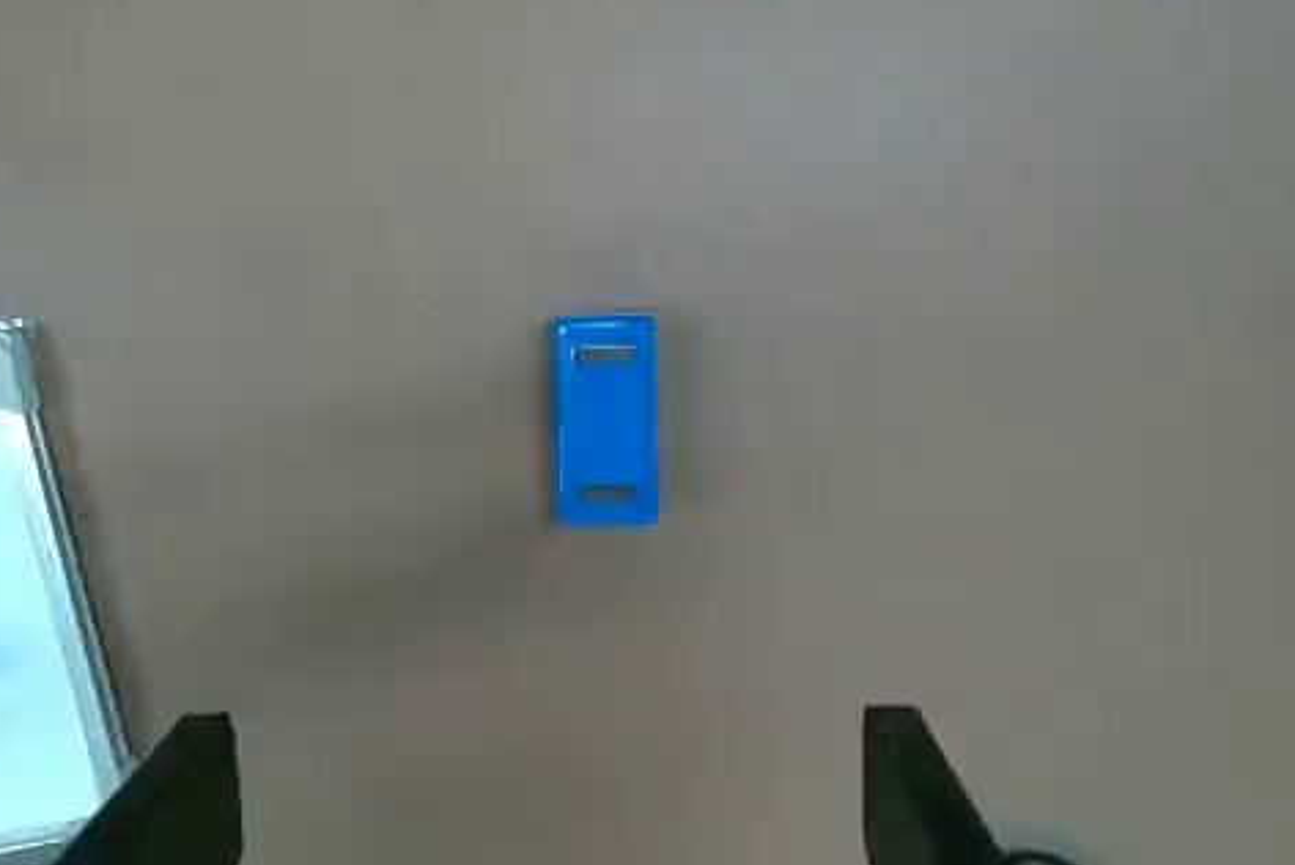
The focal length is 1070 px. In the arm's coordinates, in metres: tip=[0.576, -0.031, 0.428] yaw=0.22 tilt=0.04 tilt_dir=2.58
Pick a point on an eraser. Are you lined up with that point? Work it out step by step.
Eraser: at (607, 416)
Going straight down, the gripper lands at: (625, 383)
Offset right in the picture ≈ -0.009 m
Offset up in the picture ≈ -0.016 m
Picture right, in the arm's axes = (cos(yaw), sin(yaw)) = (cos(0.22), sin(0.22)) = (0.976, 0.218)
Picture up, in the arm's axes = (-sin(yaw), cos(yaw)) = (-0.218, 0.976)
Move = offset right × picture right + offset up × picture up = -0.009 × (0.976, 0.218) + (-0.016) × (-0.218, 0.976) = (-0.005, -0.018) m
New position = tip + move = (0.576, -0.031) + (-0.005, -0.018) = (0.571, -0.049) m
Distance to move = √((-0.005)² + (-0.018)²) = 0.019 m
Lined up (within 0.02 m)? 0.019 < 0.02, so yes
